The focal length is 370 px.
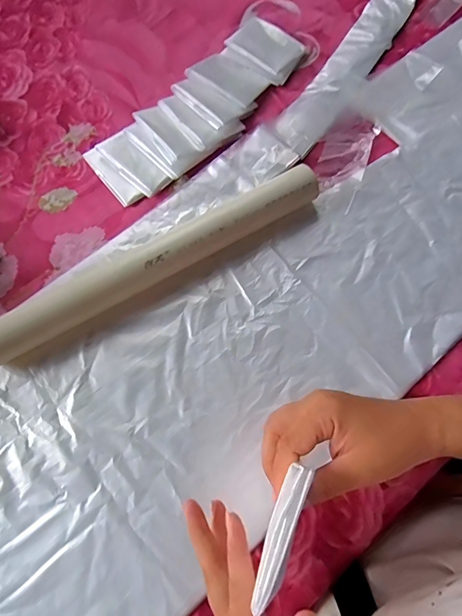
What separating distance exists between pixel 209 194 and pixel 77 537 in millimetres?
346

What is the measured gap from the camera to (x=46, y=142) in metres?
0.43

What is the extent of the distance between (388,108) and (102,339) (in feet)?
1.33

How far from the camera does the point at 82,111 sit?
44.8 centimetres

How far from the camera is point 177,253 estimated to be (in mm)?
352

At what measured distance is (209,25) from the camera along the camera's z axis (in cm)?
49.1

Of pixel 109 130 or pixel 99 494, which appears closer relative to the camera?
pixel 99 494

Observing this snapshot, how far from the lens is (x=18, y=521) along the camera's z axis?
12.43 inches

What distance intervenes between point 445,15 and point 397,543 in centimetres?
61.5

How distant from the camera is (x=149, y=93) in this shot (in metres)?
0.45

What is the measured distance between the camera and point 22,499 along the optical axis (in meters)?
0.32

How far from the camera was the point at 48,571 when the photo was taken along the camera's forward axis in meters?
0.30

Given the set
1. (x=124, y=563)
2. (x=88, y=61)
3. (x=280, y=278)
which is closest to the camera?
(x=124, y=563)

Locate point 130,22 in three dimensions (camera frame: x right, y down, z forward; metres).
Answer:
(-0.132, -0.372, 0.487)

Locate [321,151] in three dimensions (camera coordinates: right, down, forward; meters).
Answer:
(0.103, -0.178, 0.424)

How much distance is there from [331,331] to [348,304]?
0.03 meters

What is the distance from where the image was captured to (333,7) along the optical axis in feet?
1.59

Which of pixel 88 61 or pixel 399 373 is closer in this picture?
pixel 399 373

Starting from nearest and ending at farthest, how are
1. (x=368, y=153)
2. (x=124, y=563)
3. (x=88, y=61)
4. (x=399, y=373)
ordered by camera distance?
(x=124, y=563) → (x=399, y=373) → (x=368, y=153) → (x=88, y=61)

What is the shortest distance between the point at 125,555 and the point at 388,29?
2.072 ft

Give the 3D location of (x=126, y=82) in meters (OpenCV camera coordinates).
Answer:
(-0.128, -0.277, 0.458)

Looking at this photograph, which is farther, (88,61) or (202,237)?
(88,61)

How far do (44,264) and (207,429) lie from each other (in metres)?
0.24
